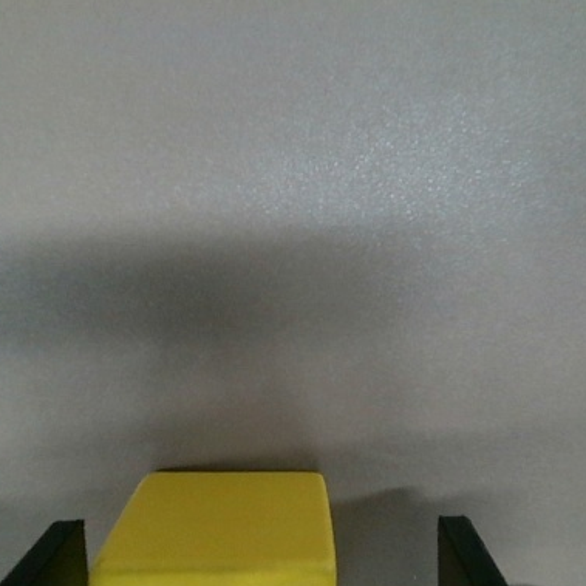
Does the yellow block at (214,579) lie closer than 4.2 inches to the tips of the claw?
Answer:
yes
